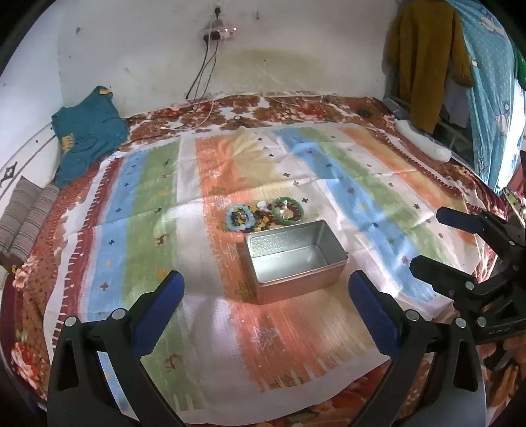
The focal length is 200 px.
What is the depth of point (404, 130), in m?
0.898
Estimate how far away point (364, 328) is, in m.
0.246
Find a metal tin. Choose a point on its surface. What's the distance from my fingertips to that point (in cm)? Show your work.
Where the fingertips would meet: at (266, 269), depth ~ 13.1 cm
Metal tin: at (296, 260), depth ~ 35.2 cm
Ahead = object depth - fingertip depth = 35.2 - 13.1 = 22.1 cm
Right of the fingertips ~ 5.4 cm
Down from the fingertips ~ 4.3 cm
Straight-line distance = sqrt(ahead**2 + right**2 + down**2) = sqrt(22.1**2 + 5.4**2 + 4.3**2) = 23.2 cm
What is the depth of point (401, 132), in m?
0.920
